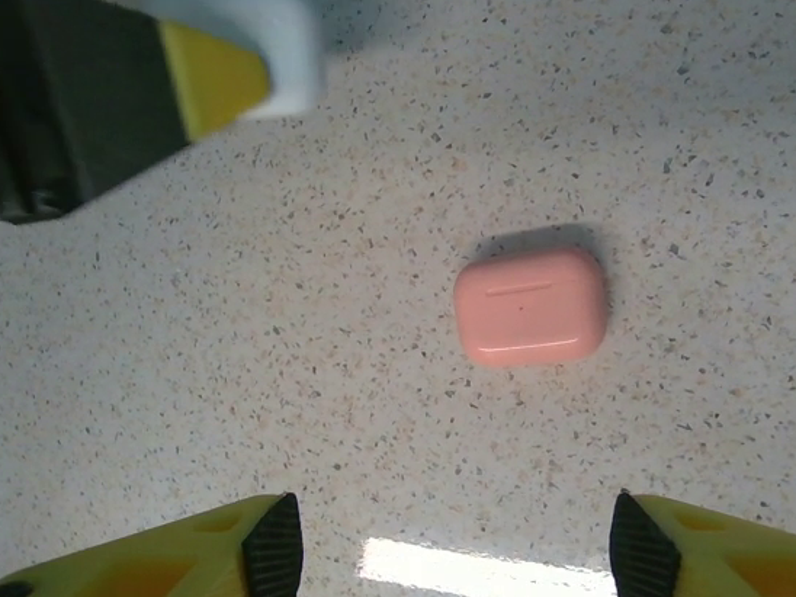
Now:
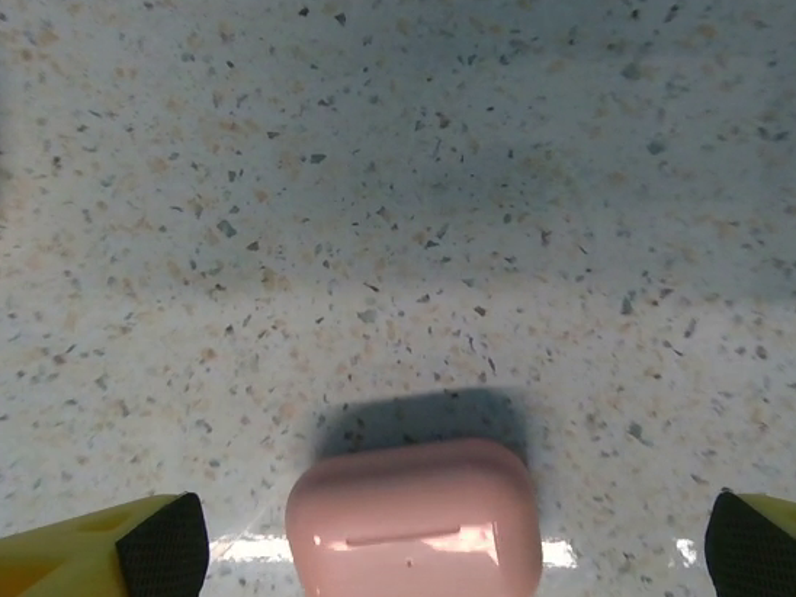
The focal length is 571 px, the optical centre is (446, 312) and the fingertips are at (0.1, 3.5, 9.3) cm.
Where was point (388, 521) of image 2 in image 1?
[509, 281]
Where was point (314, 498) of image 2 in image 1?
[469, 274]
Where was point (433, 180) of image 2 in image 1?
[550, 102]
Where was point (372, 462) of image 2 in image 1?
[504, 256]
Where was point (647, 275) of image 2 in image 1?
[679, 147]
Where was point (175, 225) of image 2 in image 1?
[408, 137]
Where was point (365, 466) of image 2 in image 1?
[500, 258]
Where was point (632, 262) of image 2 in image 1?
[669, 140]
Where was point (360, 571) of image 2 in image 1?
[492, 313]
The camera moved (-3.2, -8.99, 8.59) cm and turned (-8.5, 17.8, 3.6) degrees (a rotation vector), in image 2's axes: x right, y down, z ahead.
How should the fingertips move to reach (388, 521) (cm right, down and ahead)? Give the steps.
In image 1: (509, 281)
Lens distortion: small
Corrected for the turn = (509, 281) rotated by (8.5, -17.8, -3.6) degrees = (324, 195)
Shift in y = 195 - 521 = -326 px
Pixels from centre = 195 - 312 = -117 px
Depth = (focal length * move down - pixels from centre * move ahead) / shift = (571 * (-8.99) - (-117) * 8.59) / (-326) = (-5133.29 - (-1005.03)) / (-326) = -4128.26 / (-326) = 12.7 cm
Right of the camera = (x - centre x) * depth / focal length = (388 - 446) * 12.7 / 571 = -1.3 cm
Down from the camera = (y - centre y) * depth / focal length = (521 - 312) * 12.7 / 571 = 4.6 cm
Offset = (right, down, depth) - fingertips = (-1.3, 4.6, 12.7) - (0.1, 3.5, 9.3) = (-1.4, 1.1, 3.4) cm
Between the fingers? no
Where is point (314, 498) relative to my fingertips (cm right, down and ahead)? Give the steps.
In image 1: (469, 274)
Lens distortion: small
Corrected for the turn = (469, 274) rotated by (8.5, -17.8, -3.6) degrees = (281, 188)
Shift in y = 188 - 498 = -310 px
Pixels from centre = 188 - 312 = -124 px
Depth = (focal length * move down - pixels from centre * move ahead) / shift = (571 * (-8.99) - (-124) * 8.59) / (-310) = (-5133.29 - (-1065.16)) / (-310) = -4068.13 / (-310) = 13.1 cm
Right of the camera = (x - centre x) * depth / focal length = (314 - 446) * 13.1 / 571 = -3.0 cm
Down from the camera = (y - centre y) * depth / focal length = (498 - 312) * 13.1 / 571 = 4.3 cm
Offset = (right, down, depth) - fingertips = (-3.0, 4.3, 13.1) - (0.1, 3.5, 9.3) = (-3.1, 0.8, 3.8) cm
Between the fingers? no
